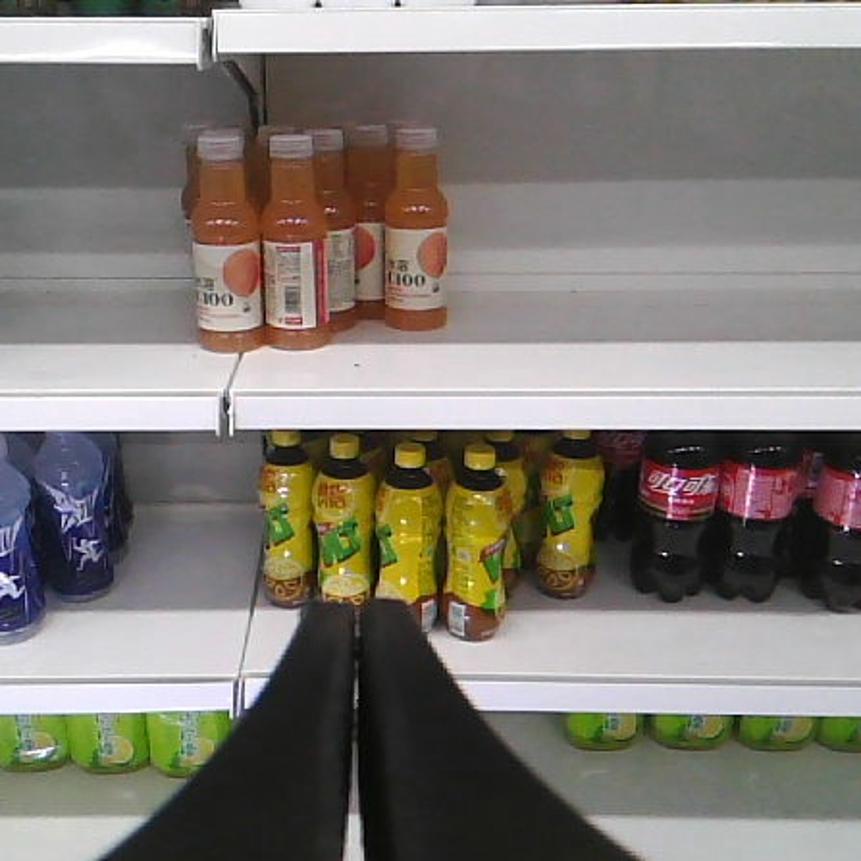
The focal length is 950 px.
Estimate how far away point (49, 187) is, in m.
1.091
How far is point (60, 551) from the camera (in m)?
1.037
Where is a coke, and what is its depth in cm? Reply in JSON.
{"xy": [677, 492], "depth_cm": 98.7}
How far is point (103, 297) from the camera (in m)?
1.098
